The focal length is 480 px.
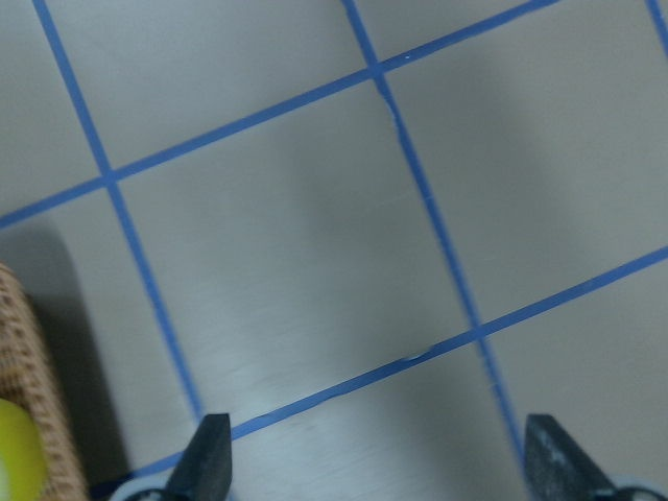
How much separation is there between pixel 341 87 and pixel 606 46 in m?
0.232

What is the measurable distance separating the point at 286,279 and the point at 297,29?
0.695 feet

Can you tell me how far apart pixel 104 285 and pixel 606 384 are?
435mm

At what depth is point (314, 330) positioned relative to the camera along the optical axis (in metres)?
0.410

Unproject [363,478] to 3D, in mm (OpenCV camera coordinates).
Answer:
(23, 191, 410)

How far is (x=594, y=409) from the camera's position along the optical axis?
41.5 centimetres

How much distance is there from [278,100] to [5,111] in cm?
22.8

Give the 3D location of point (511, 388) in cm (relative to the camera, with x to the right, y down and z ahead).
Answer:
(15.0, 11.6, 41.3)

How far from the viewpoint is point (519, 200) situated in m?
0.414

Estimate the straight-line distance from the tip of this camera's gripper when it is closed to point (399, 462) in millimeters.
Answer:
281

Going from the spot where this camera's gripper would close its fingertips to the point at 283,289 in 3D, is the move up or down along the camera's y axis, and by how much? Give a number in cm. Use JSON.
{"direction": "up", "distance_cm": 2.6}

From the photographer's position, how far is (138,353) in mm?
406

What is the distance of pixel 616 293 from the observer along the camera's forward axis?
41.6cm

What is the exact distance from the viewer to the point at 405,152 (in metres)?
0.412

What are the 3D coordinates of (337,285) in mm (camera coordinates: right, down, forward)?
(1, 28, 410)

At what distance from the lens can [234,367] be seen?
40.8cm

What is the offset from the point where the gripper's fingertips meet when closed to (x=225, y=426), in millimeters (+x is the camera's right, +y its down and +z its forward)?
(-44, -7, -20)

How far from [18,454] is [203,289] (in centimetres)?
18.1

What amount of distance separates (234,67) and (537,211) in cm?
28.5

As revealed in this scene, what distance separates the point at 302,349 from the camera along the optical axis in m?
0.409

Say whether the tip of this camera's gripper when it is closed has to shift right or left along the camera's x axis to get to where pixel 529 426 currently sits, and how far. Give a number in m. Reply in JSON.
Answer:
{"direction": "right", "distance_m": 0.044}

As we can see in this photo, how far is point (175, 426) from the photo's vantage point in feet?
1.332
